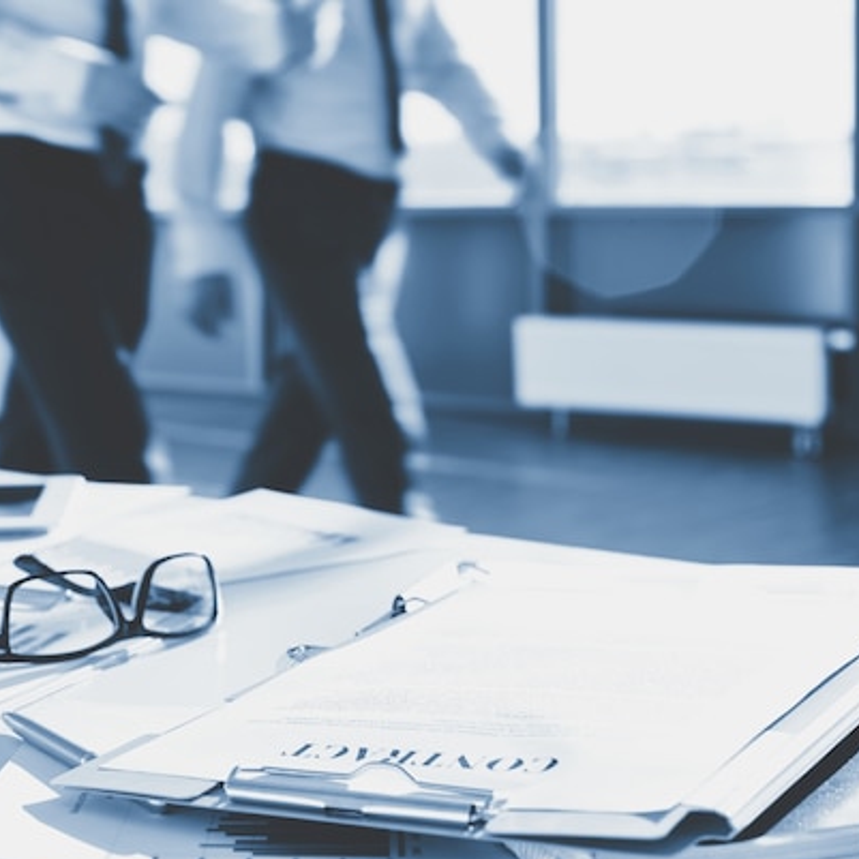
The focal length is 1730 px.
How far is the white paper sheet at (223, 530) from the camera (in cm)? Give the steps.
Endpoints: (44, 563), (413, 519)
Real span ~ 27.6 cm
Span in pixels = sqrt((413 - 44)**2 + (563 - 519)**2) = 372 px
Depth = focal length * real span / span in pixels = 1730 * 27.6 / 372 = 128.4 cm
